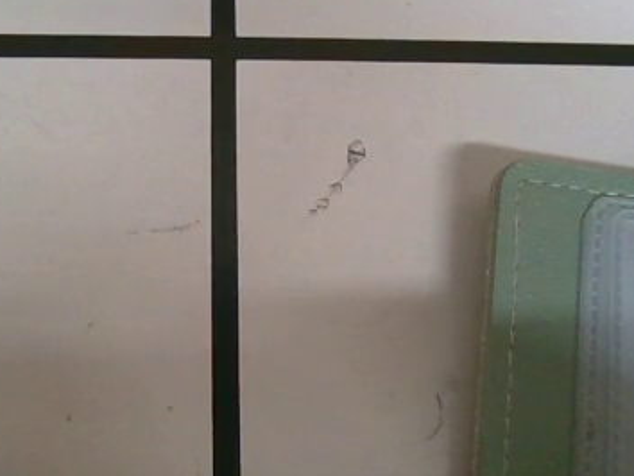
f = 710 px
Q1. How far into the scene is the card holder at [531, 426], counting from the camera?
A. 6 centimeters B. 10 centimeters C. 15 centimeters D. 4 centimeters
A1. B

Q2. I want to know how far the surface at [262, 323] is from the camera.
A. 16 centimeters B. 26 centimeters C. 6 centimeters D. 10 centimeters
A2. D

Q3. Find the depth of the surface at [70, 428].
A. 17 centimeters B. 10 centimeters
A3. B

Q4. Work out how far the surface at [437, 9] is from the camera's viewpoint.
A. 12 centimeters B. 29 centimeters C. 19 centimeters D. 46 centimeters
A4. A

Q5. need distance the surface at [348, 194] to the card holder at [531, 426]
A. 4 centimeters B. 2 centimeters
A5. A

